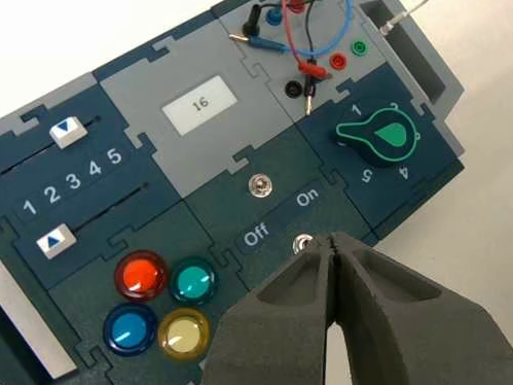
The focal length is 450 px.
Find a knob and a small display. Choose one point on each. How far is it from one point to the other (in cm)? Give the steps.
Knob: at (377, 137), depth: about 33.2 cm
Small display: at (199, 104), depth: about 32.5 cm
Gap in the image plane: about 13.3 cm
Depth gap = 33.2 - 32.5 = 0.7 cm
Total distance = sqrt(gap in the image plane^2 + depth gap^2) = sqrt(13.3^2 + 0.7^2) = 13.3 cm
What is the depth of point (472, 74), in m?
0.49
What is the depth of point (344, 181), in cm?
34.1
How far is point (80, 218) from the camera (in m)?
0.29
